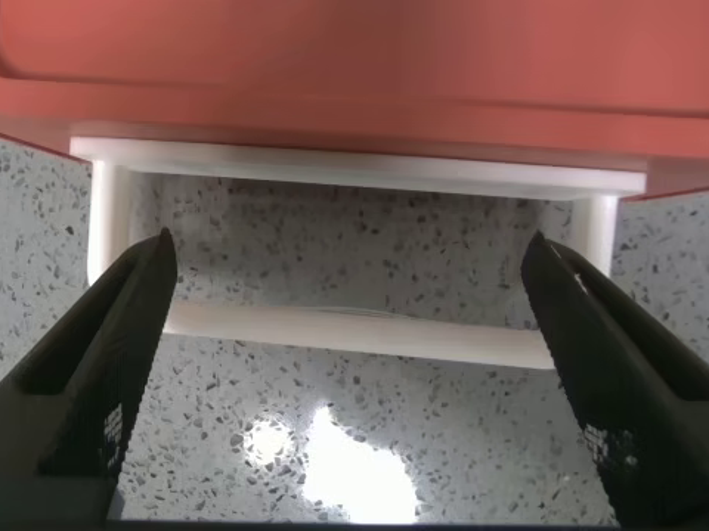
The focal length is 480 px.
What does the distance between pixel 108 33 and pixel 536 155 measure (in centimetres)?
9.9

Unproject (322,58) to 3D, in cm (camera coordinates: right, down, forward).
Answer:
(-0.7, -4.5, 10.5)

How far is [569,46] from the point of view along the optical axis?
0.106m

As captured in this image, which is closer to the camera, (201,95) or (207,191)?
(201,95)

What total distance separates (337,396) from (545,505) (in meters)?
0.088

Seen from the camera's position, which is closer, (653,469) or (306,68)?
(653,469)

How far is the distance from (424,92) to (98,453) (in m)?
0.095

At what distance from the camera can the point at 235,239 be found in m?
0.179

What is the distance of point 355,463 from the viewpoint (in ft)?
0.599

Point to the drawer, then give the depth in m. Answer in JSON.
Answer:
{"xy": [331, 59], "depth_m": 0.105}

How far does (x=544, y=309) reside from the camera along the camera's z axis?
0.391ft

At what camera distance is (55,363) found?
80 millimetres

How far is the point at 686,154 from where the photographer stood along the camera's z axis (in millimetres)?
102

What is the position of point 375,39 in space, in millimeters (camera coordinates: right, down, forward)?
(4, -49, 105)

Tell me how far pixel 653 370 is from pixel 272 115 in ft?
0.282

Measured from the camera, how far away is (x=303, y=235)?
0.179 m

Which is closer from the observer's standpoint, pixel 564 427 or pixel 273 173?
pixel 273 173

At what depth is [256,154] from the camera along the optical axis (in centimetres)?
11.8
